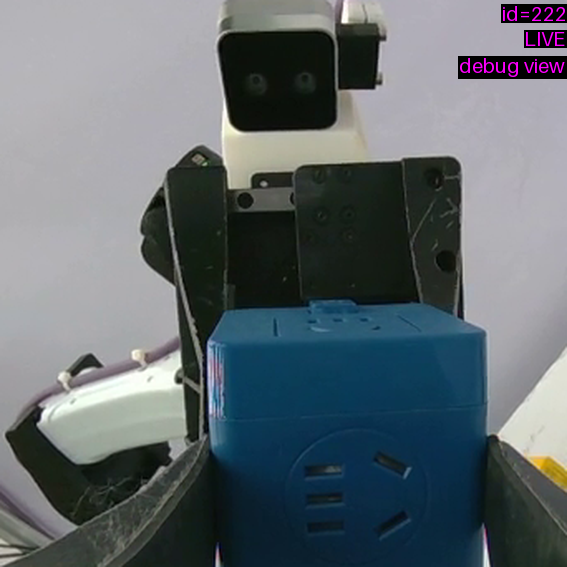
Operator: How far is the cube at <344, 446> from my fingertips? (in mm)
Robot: 17 mm
